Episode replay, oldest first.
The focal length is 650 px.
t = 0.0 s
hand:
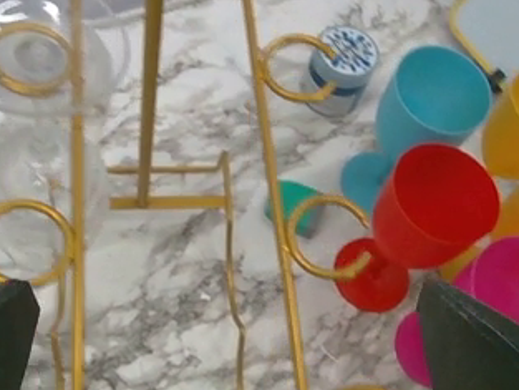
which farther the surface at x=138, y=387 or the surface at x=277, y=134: The surface at x=277, y=134
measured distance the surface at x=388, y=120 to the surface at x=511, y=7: 28.6 centimeters
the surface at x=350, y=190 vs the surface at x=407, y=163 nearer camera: The surface at x=407, y=163
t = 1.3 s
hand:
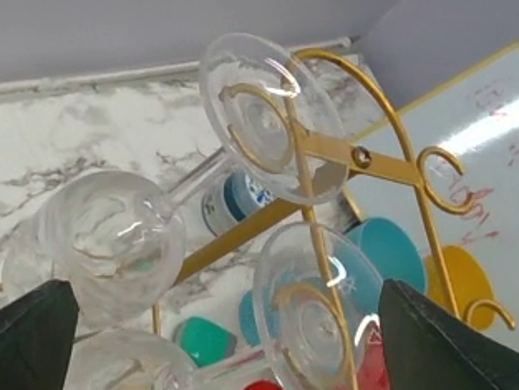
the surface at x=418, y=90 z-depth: 100.1 centimeters
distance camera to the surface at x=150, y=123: 66.8 centimeters
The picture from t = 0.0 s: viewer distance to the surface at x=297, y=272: 60.7 centimeters
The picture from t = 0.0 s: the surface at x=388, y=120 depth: 53.2 centimeters
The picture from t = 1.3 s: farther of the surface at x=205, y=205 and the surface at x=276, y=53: The surface at x=205, y=205
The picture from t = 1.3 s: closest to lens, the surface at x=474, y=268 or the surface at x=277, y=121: The surface at x=277, y=121
